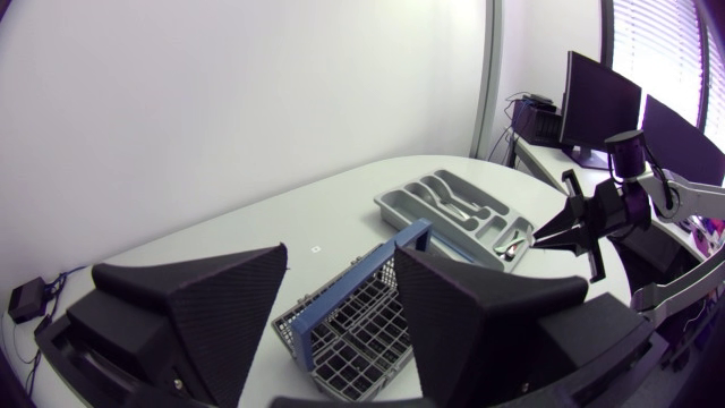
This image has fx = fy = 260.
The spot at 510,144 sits 1.315 m from the camera.
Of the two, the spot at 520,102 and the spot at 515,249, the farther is the spot at 520,102.
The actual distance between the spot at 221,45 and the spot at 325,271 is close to 0.568 m.
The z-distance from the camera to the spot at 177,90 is 0.469 m.
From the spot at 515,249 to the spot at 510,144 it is 1.057 m.
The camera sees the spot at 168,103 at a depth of 0.468 m.
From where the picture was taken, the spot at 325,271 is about 0.503 m away.
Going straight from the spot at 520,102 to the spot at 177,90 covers 1.532 m.
